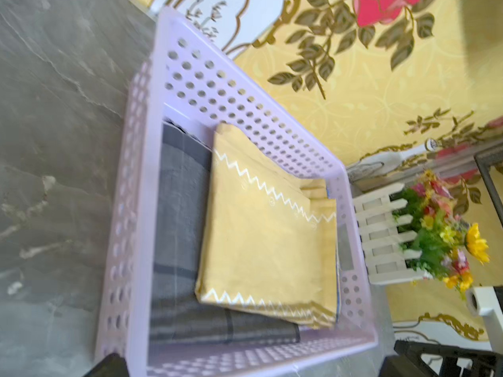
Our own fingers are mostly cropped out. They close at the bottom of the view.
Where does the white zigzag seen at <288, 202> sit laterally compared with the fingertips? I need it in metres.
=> 0.055 m to the right.
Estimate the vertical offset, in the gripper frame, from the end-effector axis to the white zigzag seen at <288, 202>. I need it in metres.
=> 0.061 m down.
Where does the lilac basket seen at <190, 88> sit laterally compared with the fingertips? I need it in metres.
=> 0.060 m to the left.
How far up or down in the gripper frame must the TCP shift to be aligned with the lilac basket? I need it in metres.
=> 0.077 m up.
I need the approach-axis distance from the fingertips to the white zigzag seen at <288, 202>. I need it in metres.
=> Approx. 0.283 m.
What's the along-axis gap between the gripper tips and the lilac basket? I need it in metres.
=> Approx. 0.234 m.
